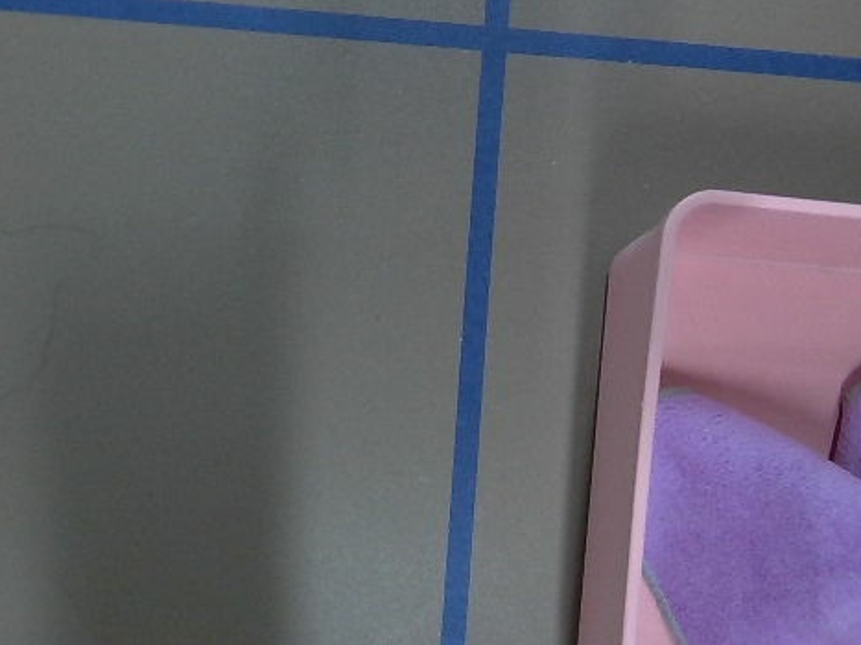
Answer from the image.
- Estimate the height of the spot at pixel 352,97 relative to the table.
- Around 0.0 inches.
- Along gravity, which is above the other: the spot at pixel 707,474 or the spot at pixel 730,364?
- The spot at pixel 707,474.
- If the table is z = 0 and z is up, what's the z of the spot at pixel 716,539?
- Around 1.0 inches.
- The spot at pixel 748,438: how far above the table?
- Around 1.6 inches.
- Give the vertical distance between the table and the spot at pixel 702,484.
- Around 1.2 inches.
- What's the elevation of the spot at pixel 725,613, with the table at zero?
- Around 1.0 inches.
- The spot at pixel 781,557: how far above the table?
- Around 1.6 inches.
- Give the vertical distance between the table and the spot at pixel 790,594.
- Around 1.7 inches.
